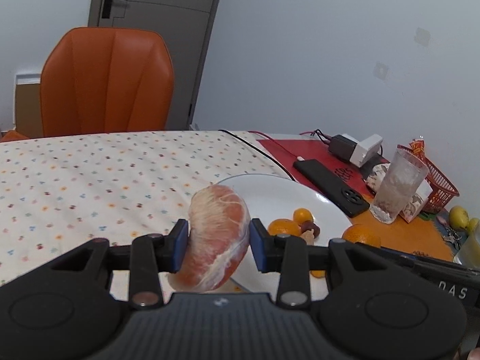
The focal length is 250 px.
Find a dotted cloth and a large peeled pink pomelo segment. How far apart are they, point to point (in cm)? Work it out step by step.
Dotted cloth: at (53, 182), depth ≈ 29.6 cm
Large peeled pink pomelo segment: at (218, 237), depth ≈ 13.0 cm
Gap across the image ≈ 23.1 cm
Depth gap = 29.6 - 13.0 = 16.6 cm
Straight-line distance = √(gap across the image² + depth gap²) = √(23.1² + 16.6²) = 28.4 cm
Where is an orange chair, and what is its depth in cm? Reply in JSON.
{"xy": [108, 80], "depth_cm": 82.3}
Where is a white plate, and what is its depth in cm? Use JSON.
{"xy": [278, 193], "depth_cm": 35.3}
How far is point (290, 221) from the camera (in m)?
0.283
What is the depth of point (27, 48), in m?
1.179
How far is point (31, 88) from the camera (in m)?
1.247
